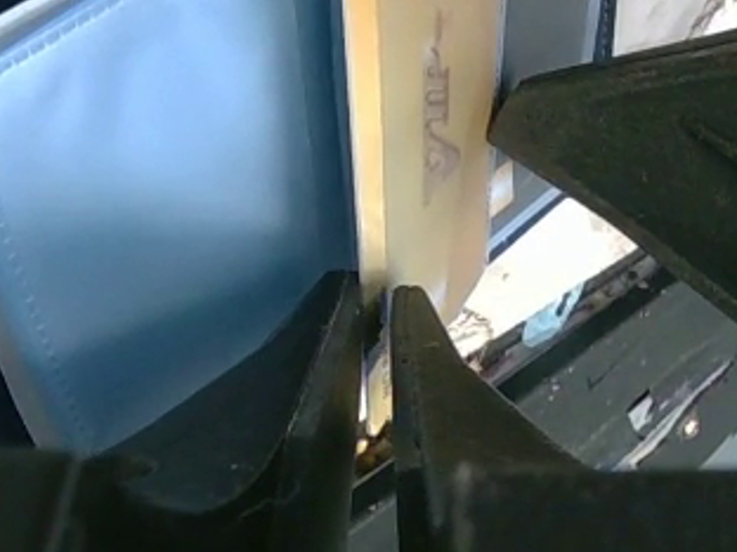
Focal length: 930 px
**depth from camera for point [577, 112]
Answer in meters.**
0.166

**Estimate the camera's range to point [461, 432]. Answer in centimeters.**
8.7

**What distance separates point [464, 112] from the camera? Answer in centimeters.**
16.6

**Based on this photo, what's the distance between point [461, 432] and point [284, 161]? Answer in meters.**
0.065

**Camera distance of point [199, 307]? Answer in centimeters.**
13.7

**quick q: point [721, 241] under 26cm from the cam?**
Yes

